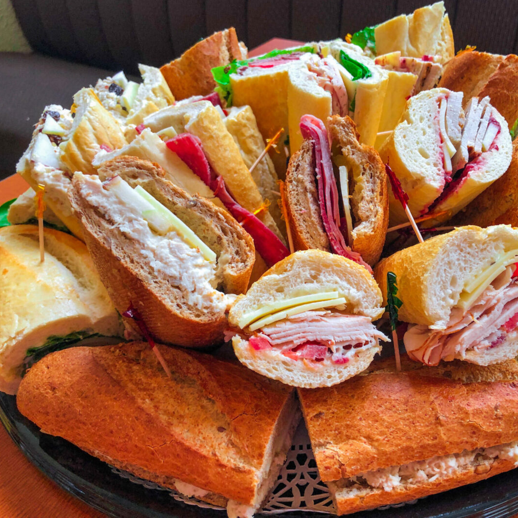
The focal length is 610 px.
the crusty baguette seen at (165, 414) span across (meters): 0.07
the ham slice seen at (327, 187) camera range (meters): 0.35
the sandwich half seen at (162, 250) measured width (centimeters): 7
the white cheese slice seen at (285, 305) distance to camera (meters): 0.30
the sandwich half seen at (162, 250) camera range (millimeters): 310
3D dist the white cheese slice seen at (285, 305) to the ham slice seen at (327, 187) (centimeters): 8
